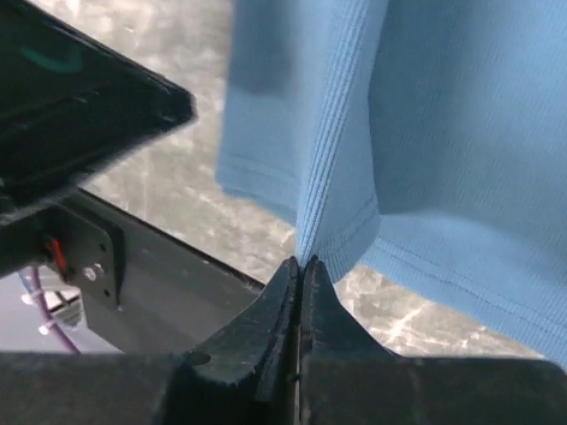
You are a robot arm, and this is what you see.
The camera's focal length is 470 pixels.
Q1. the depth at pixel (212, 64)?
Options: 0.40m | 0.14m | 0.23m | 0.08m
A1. 0.23m

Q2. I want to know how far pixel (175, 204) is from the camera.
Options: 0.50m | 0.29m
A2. 0.29m

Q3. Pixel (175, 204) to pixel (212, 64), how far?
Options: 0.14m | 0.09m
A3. 0.09m

